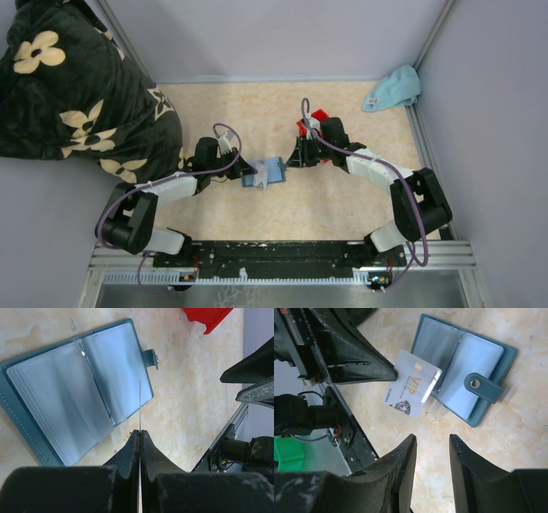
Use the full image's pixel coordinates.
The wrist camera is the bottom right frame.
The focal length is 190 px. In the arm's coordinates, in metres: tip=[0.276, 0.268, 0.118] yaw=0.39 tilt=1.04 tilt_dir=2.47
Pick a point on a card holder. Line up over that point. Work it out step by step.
Card holder: pixel (462, 363)
Spot straight below the gripper: (488, 427)
Offset right in the image ≈ -0.028 m
Offset up in the image ≈ 0.081 m
Image right, in the arm's axes = (cos(yaw), sin(yaw)) = (cos(0.39), sin(0.39)) = (0.925, 0.380)
Image up, in the arm's axes = (-sin(yaw), cos(yaw)) = (-0.380, 0.925)
Move = offset right · image right + offset up · image up = -0.028 · (0.925, 0.380) + 0.081 · (-0.380, 0.925) = (-0.057, 0.064) m
Goal = tip + move = (0.276, 0.268) + (-0.057, 0.064) = (0.219, 0.332) m
Length of the move = √((-0.057)² + 0.064²) = 0.086 m
Lined up before the move (within 0.02 m)? 0.086 ≥ 0.02, so no
